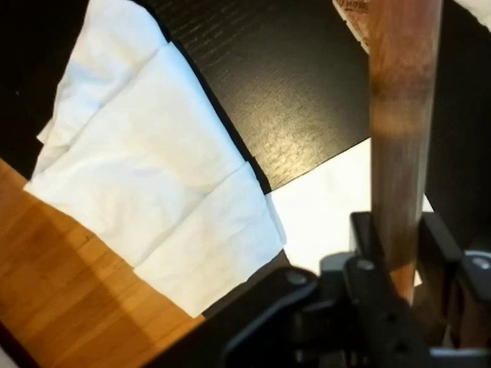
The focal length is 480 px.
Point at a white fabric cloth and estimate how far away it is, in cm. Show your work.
Pixel: (143, 170)
Edges: (61, 81), (280, 249)
Apparent span = sqrt((280 - 61)^2 + (249 - 81)^2) = 276 px
Physical span ≈ 29.0 cm
Depth = focal length * physical span / apparent span = 480 * 29.0 / 276 = 50.4 cm
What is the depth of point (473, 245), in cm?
47.2
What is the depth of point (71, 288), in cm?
156.1
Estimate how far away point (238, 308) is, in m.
0.110
